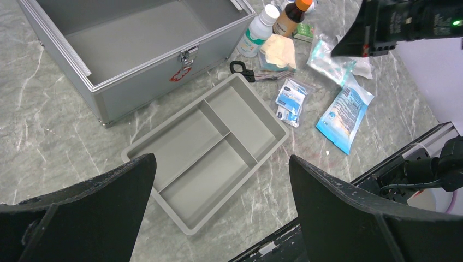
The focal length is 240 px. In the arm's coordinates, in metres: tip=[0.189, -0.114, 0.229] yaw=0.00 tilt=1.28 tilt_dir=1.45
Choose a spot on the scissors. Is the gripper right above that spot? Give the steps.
Scissors: pixel (274, 78)
Going straight down, the gripper lands at: (171, 194)
Offset right in the image ≈ 0.180 m
Offset up in the image ≈ 0.234 m
Image right, in the arm's axes = (cos(yaw), sin(yaw)) = (cos(0.00), sin(0.00)) = (1.000, 0.000)
Image up, in the arm's axes = (-sin(yaw), cos(yaw)) = (0.000, 1.000)
Move = offset right × image right + offset up × image up = 0.180 × (1.000, 0.000) + 0.234 × (0.000, 1.000) = (0.180, 0.234) m
New position = tip + move = (0.189, -0.114) + (0.180, 0.234) = (0.369, 0.120) m
Length of the move = √(0.180² + 0.234²) = 0.295 m
Lined up (within 0.02 m)? 0.295 ≥ 0.02, so no
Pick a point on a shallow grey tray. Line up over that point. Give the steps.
Shallow grey tray: pixel (217, 139)
Going straight down, the gripper lands at: (171, 194)
Offset right in the image ≈ 0.067 m
Offset up in the image ≈ 0.093 m
Image right, in the arm's axes = (cos(yaw), sin(yaw)) = (cos(0.00), sin(0.00)) = (1.000, 0.000)
Image up, in the arm's axes = (-sin(yaw), cos(yaw)) = (0.000, 1.000)
Move = offset right × image right + offset up × image up = 0.067 × (1.000, 0.000) + 0.093 × (0.000, 1.000) = (0.067, 0.093) m
New position = tip + move = (0.189, -0.114) + (0.067, 0.093) = (0.256, -0.021) m
Length of the move = √(0.067² + 0.093²) = 0.115 m
Lined up before the move (within 0.02 m)? 0.115 ≥ 0.02, so no
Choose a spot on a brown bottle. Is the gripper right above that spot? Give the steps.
Brown bottle: pixel (291, 16)
Going straight down, the gripper lands at: (171, 194)
Offset right in the image ≈ 0.189 m
Offset up in the image ≈ 0.341 m
Image right, in the arm's axes = (cos(yaw), sin(yaw)) = (cos(0.00), sin(0.00)) = (1.000, 0.000)
Image up, in the arm's axes = (-sin(yaw), cos(yaw)) = (0.000, 1.000)
Move = offset right × image right + offset up × image up = 0.189 × (1.000, 0.000) + 0.341 × (0.000, 1.000) = (0.189, 0.341) m
New position = tip + move = (0.189, -0.114) + (0.189, 0.341) = (0.378, 0.227) m
Length of the move = √(0.189² + 0.341²) = 0.390 m
Lined up (within 0.02 m)? 0.390 ≥ 0.02, so no
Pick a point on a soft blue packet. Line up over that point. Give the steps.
Soft blue packet: pixel (338, 124)
Going straight down, the gripper lands at: (171, 194)
Offset right in the image ≈ 0.326 m
Offset up in the image ≈ 0.156 m
Image right, in the arm's axes = (cos(yaw), sin(yaw)) = (cos(0.00), sin(0.00)) = (1.000, 0.000)
Image up, in the arm's axes = (-sin(yaw), cos(yaw)) = (0.000, 1.000)
Move = offset right × image right + offset up × image up = 0.326 × (1.000, 0.000) + 0.156 × (0.000, 1.000) = (0.326, 0.156) m
New position = tip + move = (0.189, -0.114) + (0.326, 0.156) = (0.515, 0.042) m
Length of the move = √(0.326² + 0.156²) = 0.361 m
Lined up before the move (within 0.02 m)? 0.361 ≥ 0.02, so no
